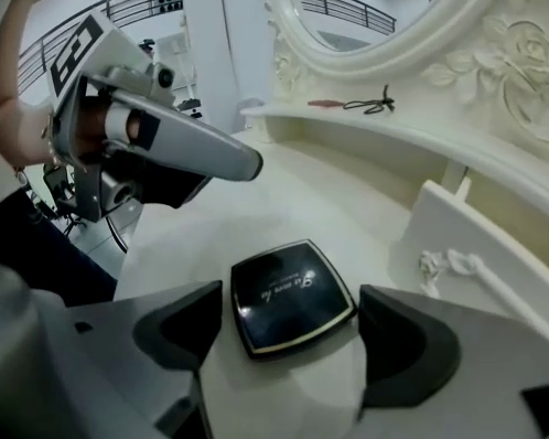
Depth-wise, how much farther is the surface at (334,56) than the surface at (334,212)?
[A] 0.033m [B] 0.007m [C] 0.015m
[A] 0.033m
Of the two, the surface at (300,229) and the surface at (298,195), which one is farther back?
[A] the surface at (300,229) [B] the surface at (298,195)
[B] the surface at (298,195)
Find the depth of the surface at (277,70).
[A] 0.755m [B] 0.369m
[B] 0.369m
